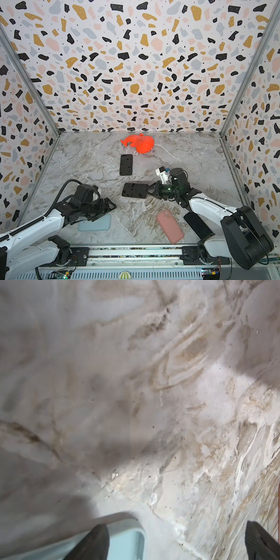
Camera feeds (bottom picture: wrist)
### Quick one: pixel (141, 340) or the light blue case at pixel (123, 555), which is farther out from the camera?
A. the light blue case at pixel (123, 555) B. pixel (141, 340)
A

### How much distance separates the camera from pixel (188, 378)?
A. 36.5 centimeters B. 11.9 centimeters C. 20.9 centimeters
B

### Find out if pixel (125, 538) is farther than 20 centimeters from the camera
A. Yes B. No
B

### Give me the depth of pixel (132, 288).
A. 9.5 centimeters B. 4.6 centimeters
A

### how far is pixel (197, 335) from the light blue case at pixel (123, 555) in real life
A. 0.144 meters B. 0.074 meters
A

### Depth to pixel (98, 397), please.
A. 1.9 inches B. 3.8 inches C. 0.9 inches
B

